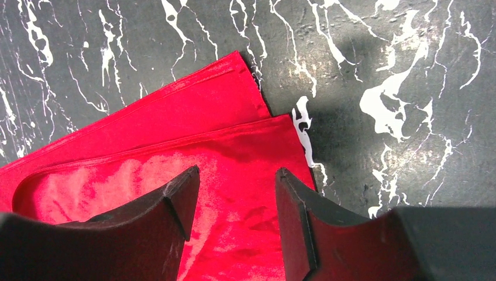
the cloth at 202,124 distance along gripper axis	2.5 inches
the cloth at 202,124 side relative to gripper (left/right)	left
